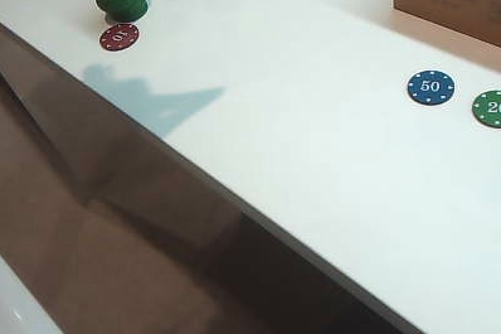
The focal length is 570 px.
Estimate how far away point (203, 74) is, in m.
0.525
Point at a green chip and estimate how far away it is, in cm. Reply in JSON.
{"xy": [496, 107], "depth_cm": 45.3}
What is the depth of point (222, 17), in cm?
57.6
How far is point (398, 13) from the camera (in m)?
0.545
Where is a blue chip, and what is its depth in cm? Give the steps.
Pixel: (432, 87)
Edges: (408, 87), (453, 87)
Size in pixels = 453 - 408 = 45 px
Actual size ≈ 3.7 cm
Depth = focal length × actual size / size in pixels = 570 × 3.7 / 45 = 46.9 cm
